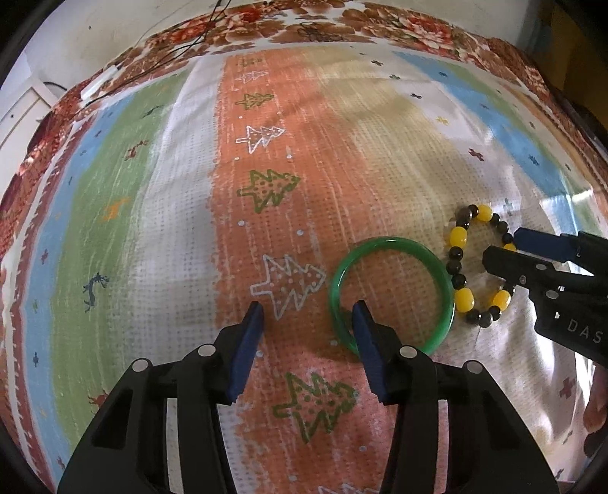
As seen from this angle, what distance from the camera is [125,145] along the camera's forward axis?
191 millimetres

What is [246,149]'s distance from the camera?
0.567 feet

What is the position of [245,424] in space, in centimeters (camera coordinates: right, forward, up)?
(-3.1, 9.0, -8.7)

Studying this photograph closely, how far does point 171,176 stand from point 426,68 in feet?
1.432

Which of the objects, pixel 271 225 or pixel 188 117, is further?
pixel 188 117

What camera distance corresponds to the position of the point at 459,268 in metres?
0.119

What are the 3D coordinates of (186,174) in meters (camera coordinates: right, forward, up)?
(-0.099, 0.163, 0.062)

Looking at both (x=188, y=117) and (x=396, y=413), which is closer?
(x=396, y=413)

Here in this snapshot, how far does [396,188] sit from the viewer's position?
150 millimetres

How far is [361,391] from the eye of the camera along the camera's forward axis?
10.0 cm

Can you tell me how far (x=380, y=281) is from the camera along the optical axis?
0.126 meters

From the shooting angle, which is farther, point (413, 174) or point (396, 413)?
point (413, 174)

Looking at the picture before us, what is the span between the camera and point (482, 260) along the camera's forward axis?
0.399 ft

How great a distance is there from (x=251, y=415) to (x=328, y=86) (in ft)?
0.996

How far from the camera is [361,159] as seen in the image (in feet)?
0.537

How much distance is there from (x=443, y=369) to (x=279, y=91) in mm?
278

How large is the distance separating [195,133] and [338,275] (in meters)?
0.190
